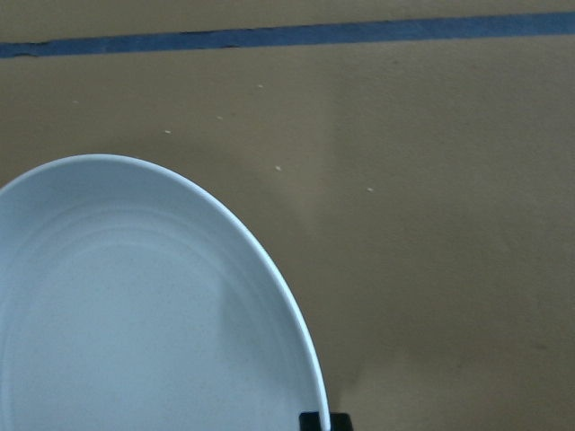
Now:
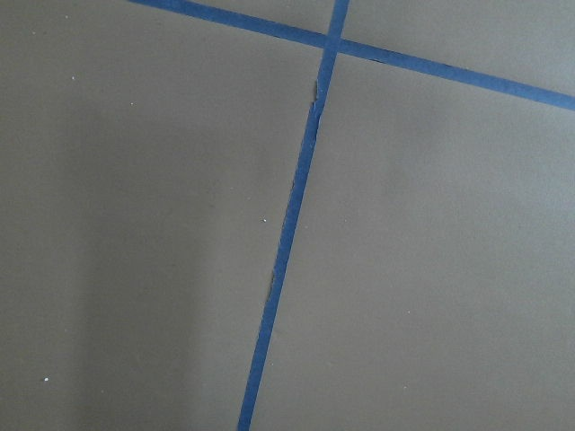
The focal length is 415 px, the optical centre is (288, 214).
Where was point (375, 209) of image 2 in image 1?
out of view
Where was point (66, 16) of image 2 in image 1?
[265, 85]
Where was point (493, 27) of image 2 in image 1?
out of view
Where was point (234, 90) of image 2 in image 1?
[547, 134]
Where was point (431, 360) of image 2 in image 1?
out of view
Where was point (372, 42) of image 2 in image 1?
out of view
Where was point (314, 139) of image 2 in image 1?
out of view
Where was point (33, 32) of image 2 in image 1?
[223, 117]
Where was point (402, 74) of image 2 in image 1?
out of view
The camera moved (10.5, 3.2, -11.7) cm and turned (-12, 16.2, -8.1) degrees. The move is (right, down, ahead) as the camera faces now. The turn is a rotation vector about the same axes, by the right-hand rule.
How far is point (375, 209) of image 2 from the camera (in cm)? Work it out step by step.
In image 1: out of view, so can't triangulate
Depth by eye ≈ 32.6 cm
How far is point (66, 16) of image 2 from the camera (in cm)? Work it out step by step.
In image 1: (265, 85)
Lens distortion: small
With the camera's turn undone = (265, 85) rotated by (12, -16.2, 8.1) degrees = (162, -41)
Parallax in x = 162 − 66 = 96 px
Pixels from centre = 162 − 288 = -126 px
Depth = (focal length × move right − pixels from centre × move ahead) ÷ parallax = (415 × 10.5 − (-126) × (-11.7)) ÷ 96 = (4357.5 − 1474.2) ÷ 96 = 2883.3 ÷ 96 = 30.0 cm
